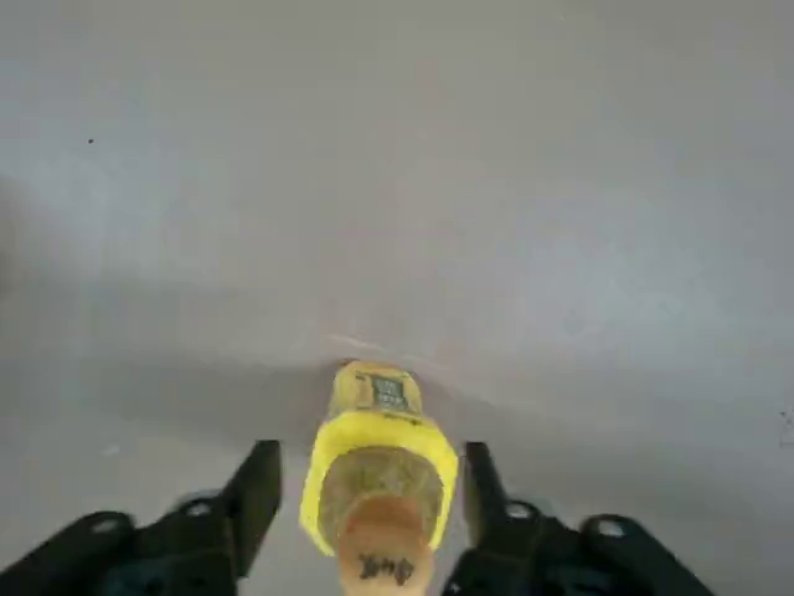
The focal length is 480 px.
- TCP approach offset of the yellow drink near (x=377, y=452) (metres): 0.014
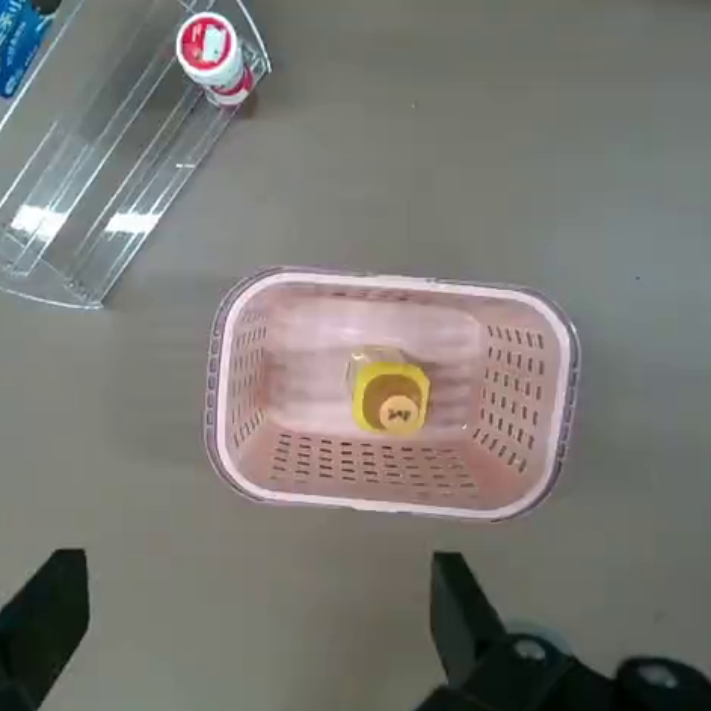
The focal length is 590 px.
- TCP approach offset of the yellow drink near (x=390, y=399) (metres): 0.280
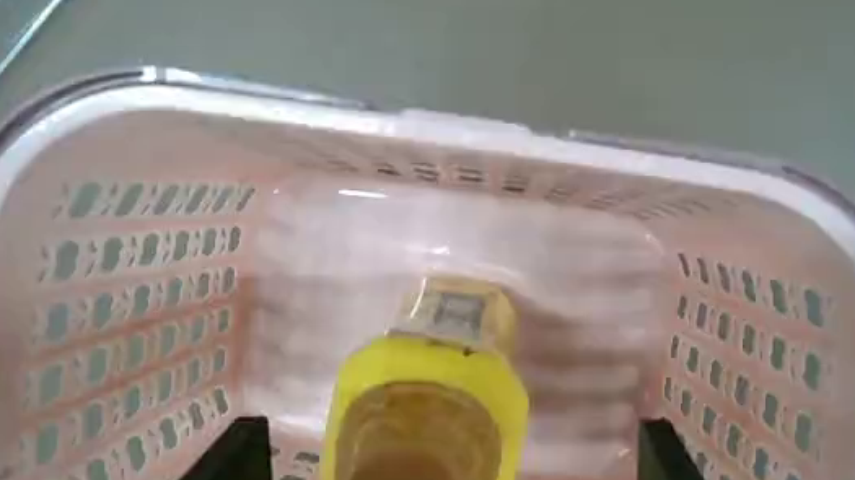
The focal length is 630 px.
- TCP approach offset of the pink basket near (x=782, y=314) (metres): 0.083
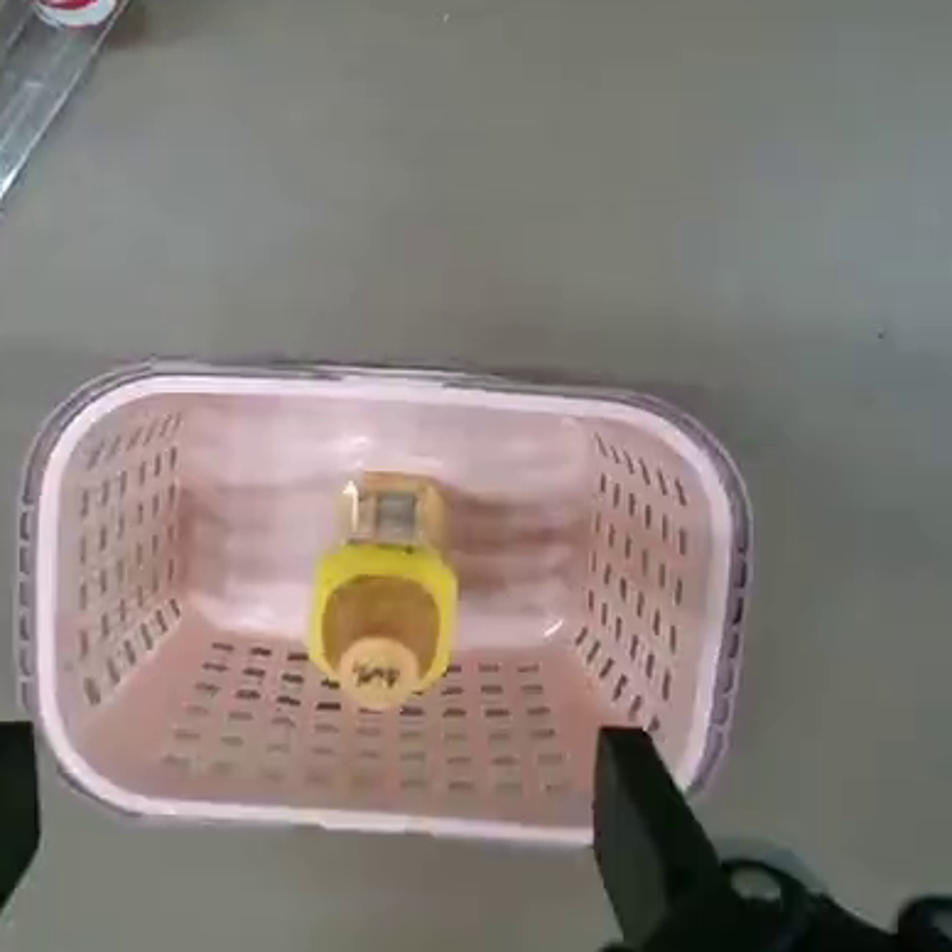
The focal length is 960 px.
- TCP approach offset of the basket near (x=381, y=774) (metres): 0.273
